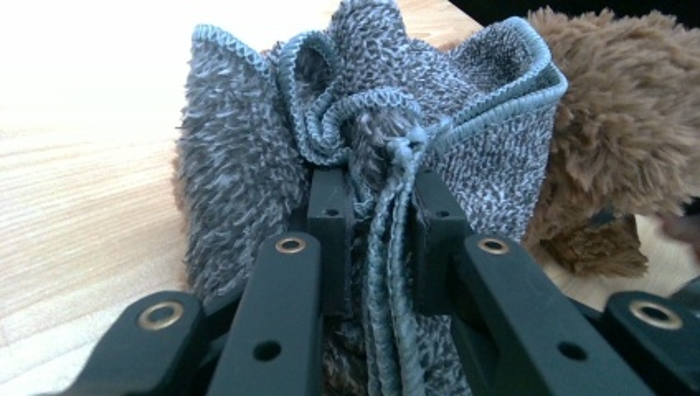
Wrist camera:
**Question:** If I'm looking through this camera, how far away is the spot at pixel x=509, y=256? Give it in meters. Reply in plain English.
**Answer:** Approximately 0.073 meters.

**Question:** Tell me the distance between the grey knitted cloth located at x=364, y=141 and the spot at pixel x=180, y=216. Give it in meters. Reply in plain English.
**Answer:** Close to 0.132 meters.

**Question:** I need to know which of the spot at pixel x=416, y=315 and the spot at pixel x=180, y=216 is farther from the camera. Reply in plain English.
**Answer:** The spot at pixel x=180, y=216 is the farther one.

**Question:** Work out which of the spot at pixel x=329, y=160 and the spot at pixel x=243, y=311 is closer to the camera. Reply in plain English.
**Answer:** It's the spot at pixel x=243, y=311.

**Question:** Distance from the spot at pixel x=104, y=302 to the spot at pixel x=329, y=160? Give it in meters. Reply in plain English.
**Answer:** The distance is about 0.123 meters.

